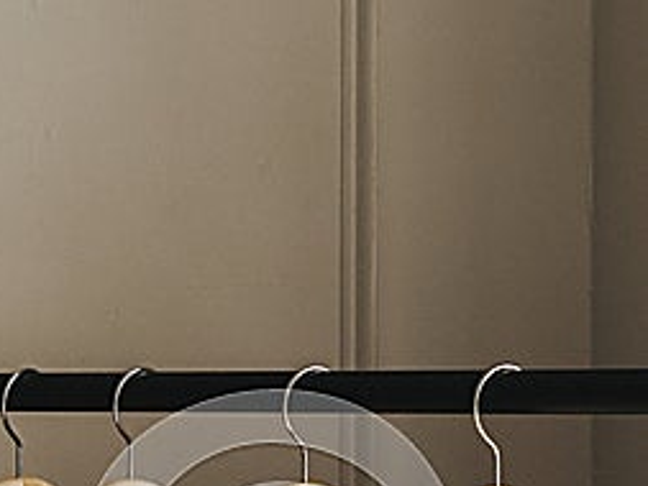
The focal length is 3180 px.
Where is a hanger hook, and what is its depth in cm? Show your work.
Location: (477, 415)
Edge pixels: (495, 364), (495, 484)
Apparent span = 484 - 364 = 120 px
Actual span ≈ 6.6 cm
Distance = focal length × actual span / apparent span = 3180 × 6.6 / 120 = 174.9 cm
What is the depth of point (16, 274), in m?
2.393
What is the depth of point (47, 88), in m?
2.397
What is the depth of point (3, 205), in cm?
238.1
